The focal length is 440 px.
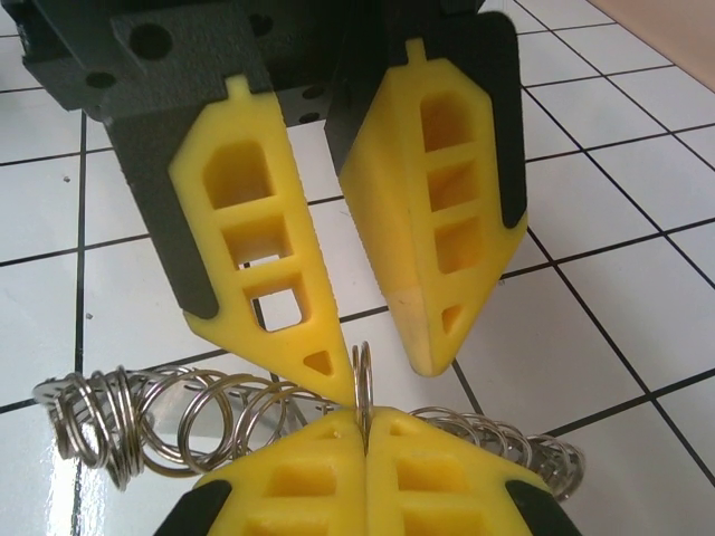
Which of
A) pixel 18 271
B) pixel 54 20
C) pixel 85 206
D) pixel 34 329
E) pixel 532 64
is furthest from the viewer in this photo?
pixel 532 64

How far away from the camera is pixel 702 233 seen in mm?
332

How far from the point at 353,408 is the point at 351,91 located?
0.070 meters

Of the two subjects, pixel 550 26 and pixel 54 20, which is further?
pixel 550 26

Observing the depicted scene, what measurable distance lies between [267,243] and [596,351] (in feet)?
0.809

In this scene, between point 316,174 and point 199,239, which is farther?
point 316,174

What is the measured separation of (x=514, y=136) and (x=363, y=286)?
0.659ft

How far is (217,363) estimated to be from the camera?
245 millimetres

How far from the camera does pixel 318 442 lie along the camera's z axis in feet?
0.248

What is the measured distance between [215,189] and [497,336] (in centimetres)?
22.6

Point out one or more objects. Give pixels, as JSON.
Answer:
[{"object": "keyring", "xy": [361, 385]}]

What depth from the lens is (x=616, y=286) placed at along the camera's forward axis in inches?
11.69

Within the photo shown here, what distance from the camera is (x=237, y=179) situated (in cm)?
8.3

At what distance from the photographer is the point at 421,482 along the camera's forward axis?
0.237 feet

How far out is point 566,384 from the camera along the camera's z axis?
0.252 metres

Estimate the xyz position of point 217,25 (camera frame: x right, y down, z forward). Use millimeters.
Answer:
(-23, -40, 71)

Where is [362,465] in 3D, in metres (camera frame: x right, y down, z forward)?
(0.001, 0.030, 0.068)

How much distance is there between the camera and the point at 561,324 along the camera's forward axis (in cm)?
27.6
